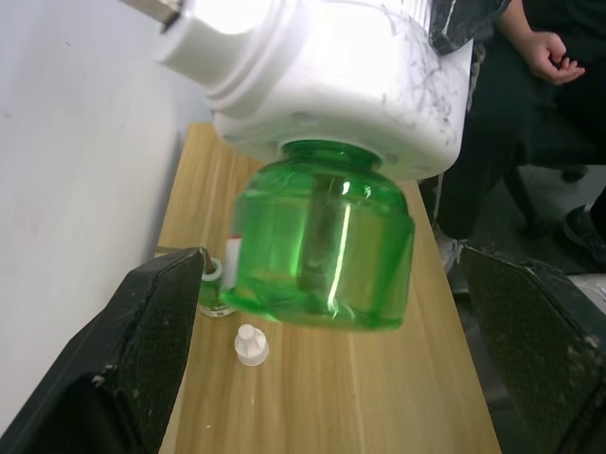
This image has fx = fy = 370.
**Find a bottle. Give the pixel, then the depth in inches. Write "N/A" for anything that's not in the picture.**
(322, 251), 3.3 inches

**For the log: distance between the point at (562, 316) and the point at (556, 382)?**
0.5 inches

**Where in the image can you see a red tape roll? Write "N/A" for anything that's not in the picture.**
N/A

